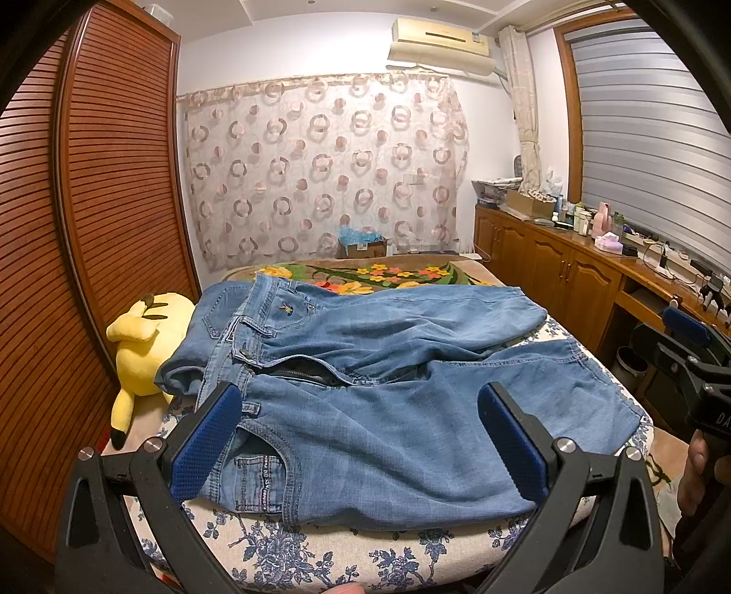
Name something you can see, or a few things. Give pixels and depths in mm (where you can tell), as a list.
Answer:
- flowered blanket (389, 274): 1388 mm
- wooden cabinet (571, 270): 1198 mm
- slatted wardrobe (92, 229)
- bed (320, 553)
- yellow plush toy (142, 347): 521 mm

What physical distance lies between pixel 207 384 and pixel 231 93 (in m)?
2.277

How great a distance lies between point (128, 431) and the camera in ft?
1.564

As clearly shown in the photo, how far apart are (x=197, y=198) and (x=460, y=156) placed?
6.980 ft

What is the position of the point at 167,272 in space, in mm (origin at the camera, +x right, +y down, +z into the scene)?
(-801, -149, 991)

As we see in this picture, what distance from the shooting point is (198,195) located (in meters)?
1.871

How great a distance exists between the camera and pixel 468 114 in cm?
176.0

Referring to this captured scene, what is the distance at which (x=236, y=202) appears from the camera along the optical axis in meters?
1.937

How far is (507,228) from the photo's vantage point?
5.756ft

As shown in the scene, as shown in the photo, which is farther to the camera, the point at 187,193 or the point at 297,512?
the point at 187,193

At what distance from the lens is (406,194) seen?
6.666 ft

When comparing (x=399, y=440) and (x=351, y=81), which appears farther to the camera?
(x=351, y=81)

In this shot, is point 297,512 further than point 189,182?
No

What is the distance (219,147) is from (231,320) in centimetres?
204.2

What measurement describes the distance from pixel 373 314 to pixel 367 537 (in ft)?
1.119

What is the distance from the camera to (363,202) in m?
2.036

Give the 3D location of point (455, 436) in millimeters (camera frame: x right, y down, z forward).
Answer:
(101, 133, 257)

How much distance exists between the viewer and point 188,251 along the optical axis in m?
1.162
